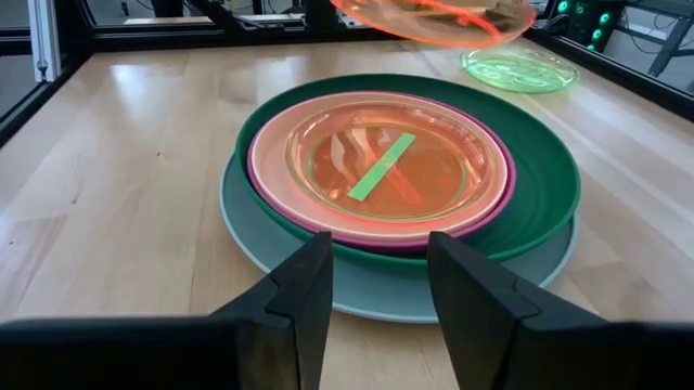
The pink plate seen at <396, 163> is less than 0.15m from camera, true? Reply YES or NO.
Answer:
NO
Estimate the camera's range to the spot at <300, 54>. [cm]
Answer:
roughly 53.3cm
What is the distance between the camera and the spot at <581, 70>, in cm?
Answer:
roughly 50.7cm
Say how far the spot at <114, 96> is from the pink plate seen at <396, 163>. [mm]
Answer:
roughly 352mm
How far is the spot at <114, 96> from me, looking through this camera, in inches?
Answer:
roughly 16.1in
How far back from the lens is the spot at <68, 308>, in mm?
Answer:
roughly 199mm
